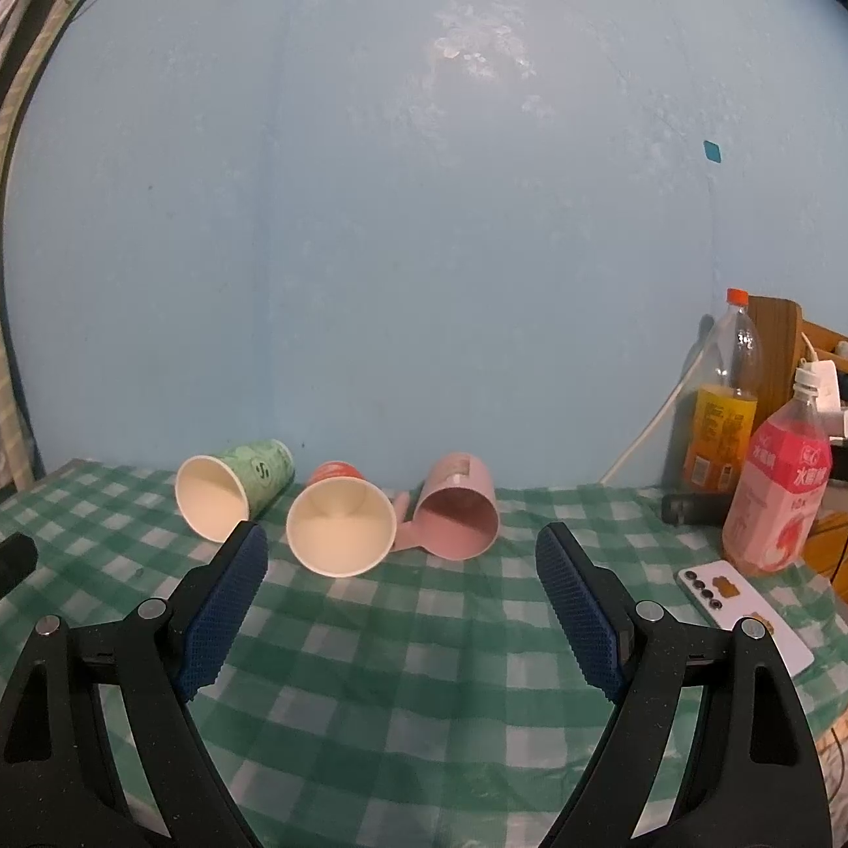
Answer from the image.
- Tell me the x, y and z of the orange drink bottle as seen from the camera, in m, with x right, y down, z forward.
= 0.359, -0.008, 0.360
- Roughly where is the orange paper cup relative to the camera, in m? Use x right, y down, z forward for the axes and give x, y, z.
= -0.056, 0.085, 0.345
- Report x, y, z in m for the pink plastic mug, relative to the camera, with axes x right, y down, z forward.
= 0.050, 0.088, 0.381
